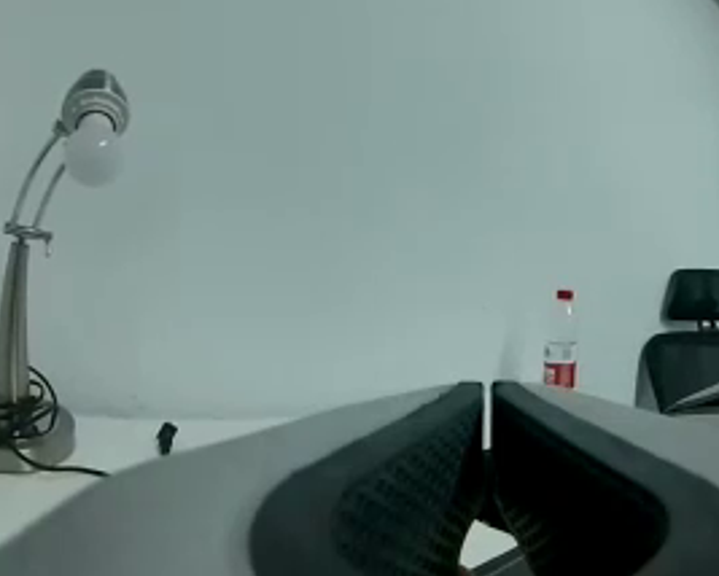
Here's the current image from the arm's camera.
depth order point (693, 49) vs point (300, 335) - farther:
point (693, 49)
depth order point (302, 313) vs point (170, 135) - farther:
point (302, 313)
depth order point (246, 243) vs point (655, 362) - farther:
point (655, 362)
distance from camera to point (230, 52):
23.3in
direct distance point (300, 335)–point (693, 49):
66.0in
